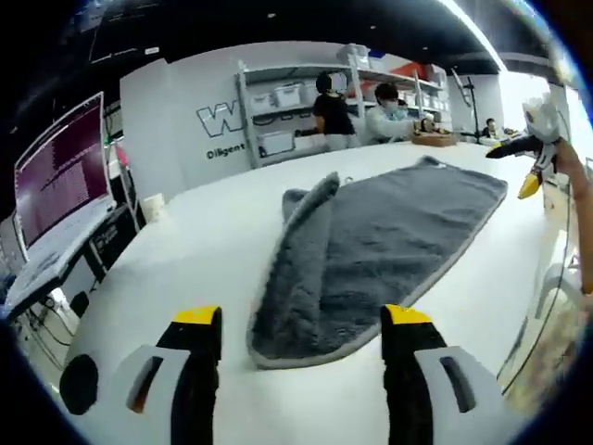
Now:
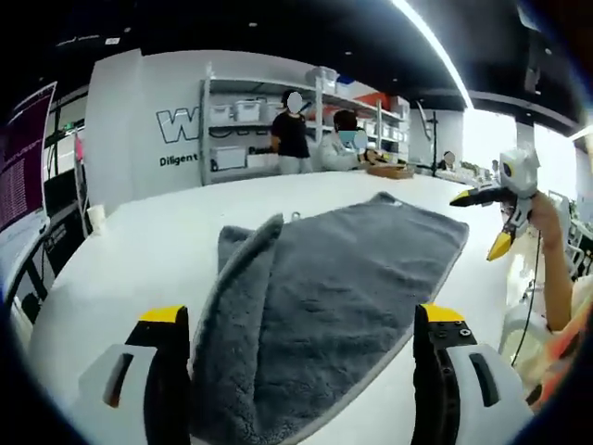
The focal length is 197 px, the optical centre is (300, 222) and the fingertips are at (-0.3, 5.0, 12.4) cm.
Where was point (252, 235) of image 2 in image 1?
[312, 190]
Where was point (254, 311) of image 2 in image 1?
[318, 245]
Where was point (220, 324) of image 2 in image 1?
[289, 255]
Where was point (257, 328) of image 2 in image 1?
[321, 257]
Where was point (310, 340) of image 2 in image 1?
[367, 263]
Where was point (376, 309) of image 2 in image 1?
[424, 241]
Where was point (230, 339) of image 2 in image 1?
[298, 266]
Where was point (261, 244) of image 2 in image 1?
[321, 198]
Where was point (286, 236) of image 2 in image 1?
[342, 194]
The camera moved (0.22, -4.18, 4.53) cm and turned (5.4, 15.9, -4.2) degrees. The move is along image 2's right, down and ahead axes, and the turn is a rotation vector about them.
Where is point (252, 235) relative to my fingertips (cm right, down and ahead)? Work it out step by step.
Match in image 1: (312, 190)
Lens distortion: small
With the camera's turn undone = (312, 190) rotated by (-5.4, -15.9, 4.2) degrees = (258, 207)
Parallax in y = 207 - 235 = -28 px
Pixels from centre = 207 - 222 = -15 px
Depth = (focal length * move down - pixels from centre * move ahead) / parallax = (197 * (-4.18) - (-15) * 4.53) / (-28) = (-823.46 - (-67.95)) / (-28) = -755.51 / (-28) = 27.0 cm
Right of the camera: about -6.8 cm
Down from the camera: about 1.8 cm
Offset = (right, down, depth) - fingertips = (-6.8, 1.8, 27.0) - (-0.3, 5.0, 12.4) = (-6.5, -3.2, 14.6) cm
Would closing now pinch that exact spot? no
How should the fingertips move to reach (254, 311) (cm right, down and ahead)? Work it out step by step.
Match in image 1: (318, 245)
Lens distortion: too large to triangulate
Depth by eye: about 18.1 cm
Right of the camera: about -4.7 cm
Down from the camera: about 9.0 cm
Offset = (right, down, depth) - fingertips = (-4.7, 9.0, 18.1) - (-0.3, 5.0, 12.4) = (-4.4, 4.0, 5.7) cm
Would closing now pinch that exact spot? no
